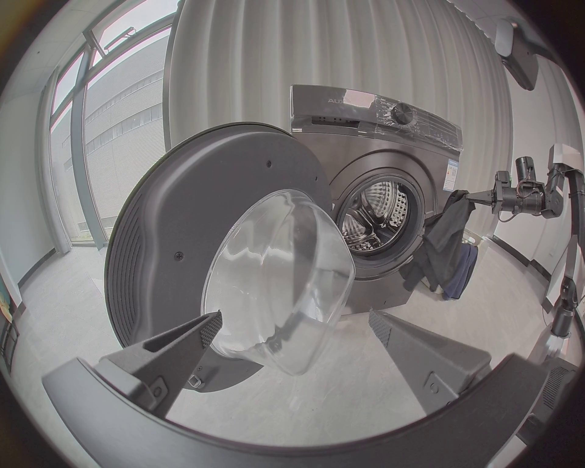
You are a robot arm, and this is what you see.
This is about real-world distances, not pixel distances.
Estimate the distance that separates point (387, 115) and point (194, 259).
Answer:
Approximately 49.3 centimetres.
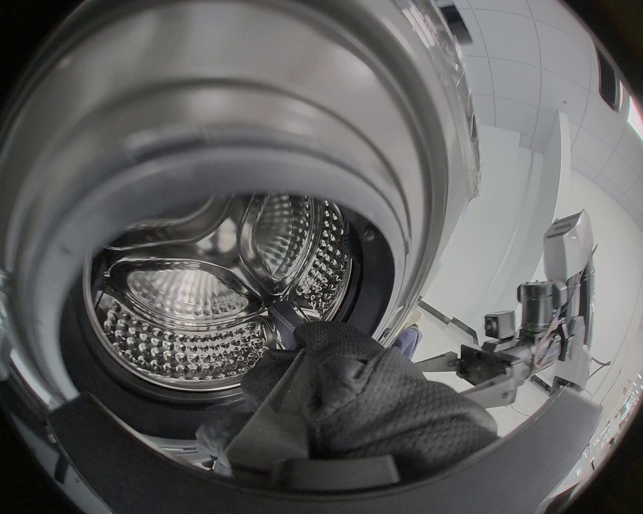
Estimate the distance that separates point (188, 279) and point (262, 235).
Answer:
Approximately 18.6 centimetres.
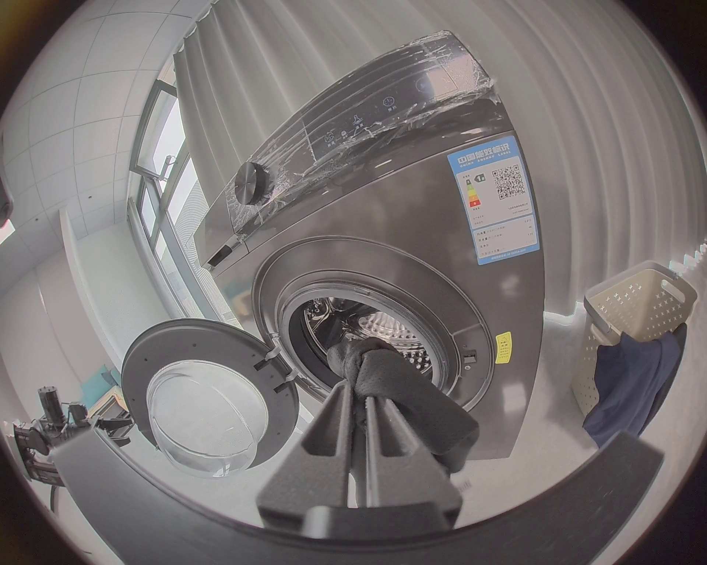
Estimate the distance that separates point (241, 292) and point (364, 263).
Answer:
Approximately 28.5 centimetres.
